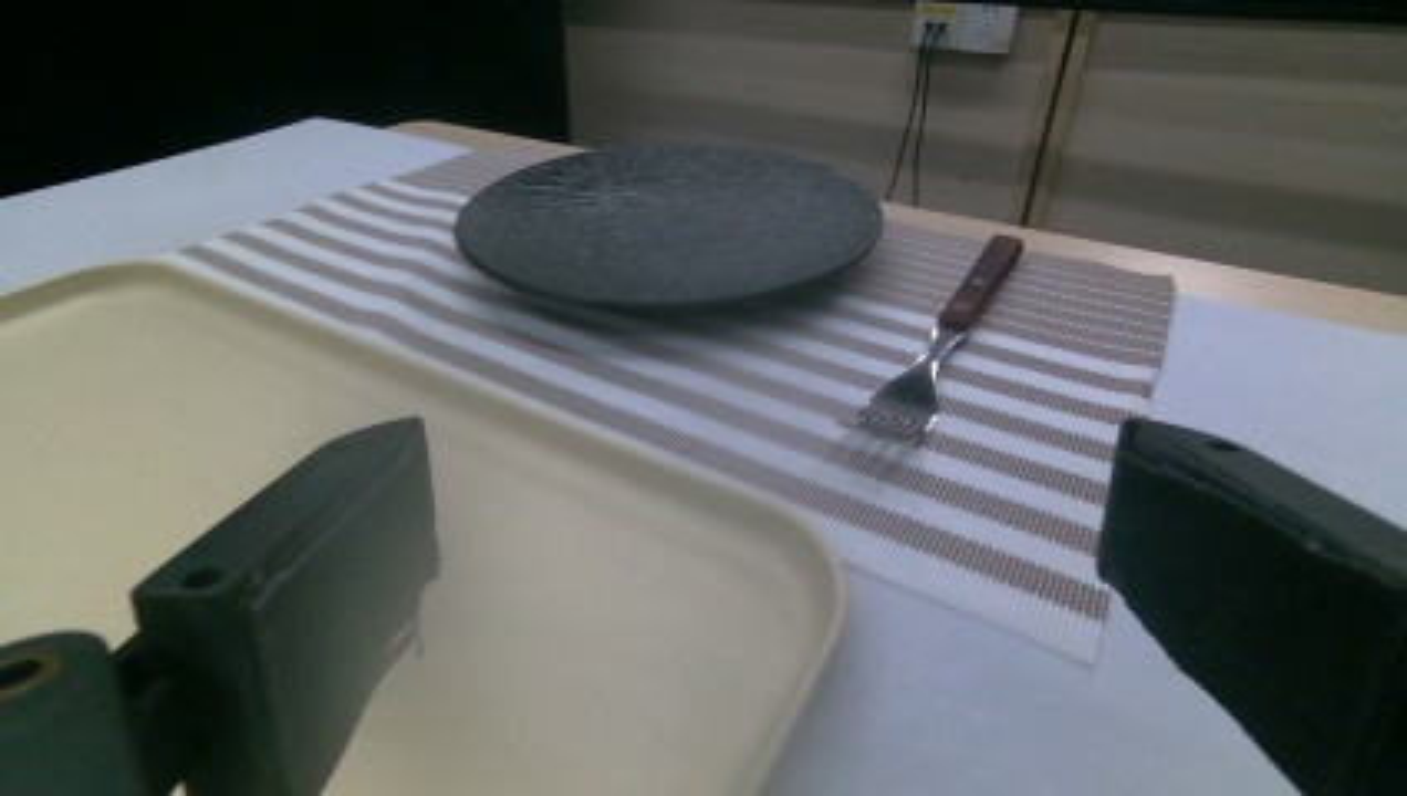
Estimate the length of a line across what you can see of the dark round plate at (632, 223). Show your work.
Real span ~ 20.0 cm
Opposite edges: (456, 227), (881, 227)
Span in the image = 881 - 456 = 425 px
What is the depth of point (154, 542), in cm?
20.1
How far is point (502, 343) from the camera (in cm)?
29.6
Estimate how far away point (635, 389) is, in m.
0.266
